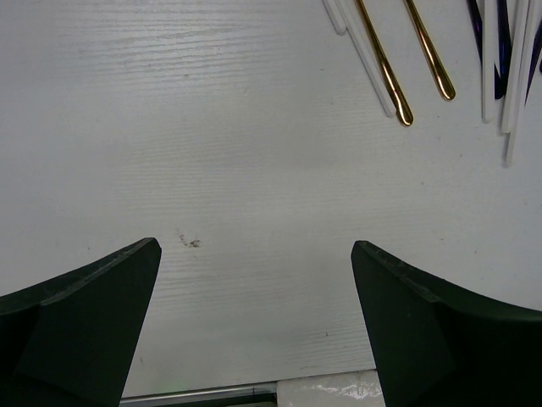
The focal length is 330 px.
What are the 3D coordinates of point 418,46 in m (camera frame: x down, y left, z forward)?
(-0.126, -0.117, 0.254)

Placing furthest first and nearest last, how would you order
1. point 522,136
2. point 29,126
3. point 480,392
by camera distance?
point 522,136, point 29,126, point 480,392

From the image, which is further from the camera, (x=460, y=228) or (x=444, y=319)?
(x=460, y=228)

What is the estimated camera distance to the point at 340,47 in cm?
25.0

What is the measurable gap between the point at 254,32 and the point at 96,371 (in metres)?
0.23

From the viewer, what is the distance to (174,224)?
26.6 cm

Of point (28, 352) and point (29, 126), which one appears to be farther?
point (29, 126)

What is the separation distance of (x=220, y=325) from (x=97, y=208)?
0.14 m

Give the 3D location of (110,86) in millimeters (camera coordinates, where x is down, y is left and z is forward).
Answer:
(-91, 116, 242)

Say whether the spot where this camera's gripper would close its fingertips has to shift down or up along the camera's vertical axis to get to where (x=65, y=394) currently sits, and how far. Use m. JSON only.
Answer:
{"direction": "down", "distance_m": 0.030}

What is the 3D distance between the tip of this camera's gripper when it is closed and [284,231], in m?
0.13

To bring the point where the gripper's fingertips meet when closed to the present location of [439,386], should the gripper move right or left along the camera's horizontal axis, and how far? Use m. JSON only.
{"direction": "right", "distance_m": 0.045}

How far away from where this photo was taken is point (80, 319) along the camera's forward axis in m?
0.09

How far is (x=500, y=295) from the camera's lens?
30.1cm

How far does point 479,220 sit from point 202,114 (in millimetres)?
250

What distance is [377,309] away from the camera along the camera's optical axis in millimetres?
118

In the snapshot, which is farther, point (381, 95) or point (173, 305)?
point (173, 305)

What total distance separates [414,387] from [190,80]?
0.770 feet

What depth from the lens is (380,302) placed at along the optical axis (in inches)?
4.47

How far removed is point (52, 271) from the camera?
10.47 inches

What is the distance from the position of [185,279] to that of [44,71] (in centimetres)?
18.8

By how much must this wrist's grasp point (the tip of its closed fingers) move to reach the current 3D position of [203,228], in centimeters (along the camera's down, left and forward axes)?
(-0.1, 4.6, 11.9)

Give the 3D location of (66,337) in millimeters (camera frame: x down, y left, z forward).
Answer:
(32, 51, 82)

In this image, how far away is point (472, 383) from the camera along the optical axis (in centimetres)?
6.6

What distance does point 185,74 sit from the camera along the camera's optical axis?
245 mm

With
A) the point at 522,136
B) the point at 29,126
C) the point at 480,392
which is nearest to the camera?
the point at 480,392

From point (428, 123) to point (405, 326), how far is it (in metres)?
0.22
